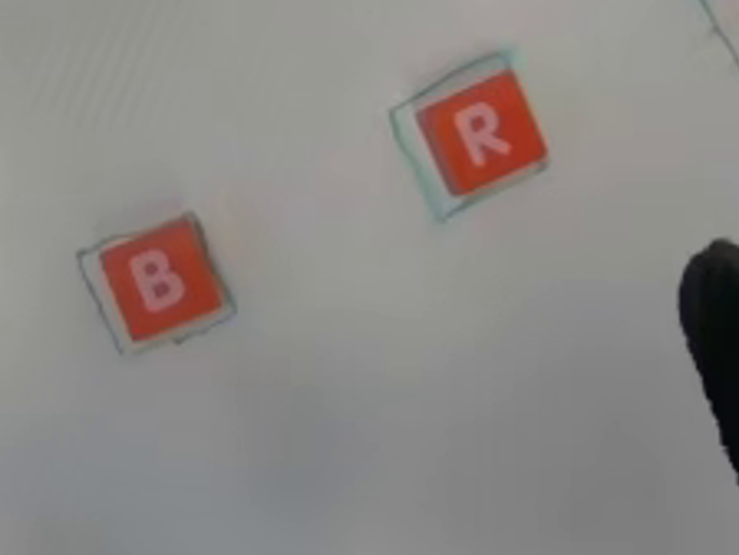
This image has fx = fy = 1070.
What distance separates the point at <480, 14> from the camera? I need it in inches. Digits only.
13.9
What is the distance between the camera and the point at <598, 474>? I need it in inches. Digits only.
14.3
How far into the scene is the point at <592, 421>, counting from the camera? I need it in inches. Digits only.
14.3
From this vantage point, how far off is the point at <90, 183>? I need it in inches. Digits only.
12.9
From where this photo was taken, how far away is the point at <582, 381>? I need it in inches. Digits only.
14.3
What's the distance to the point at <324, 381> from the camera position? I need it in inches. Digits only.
13.6
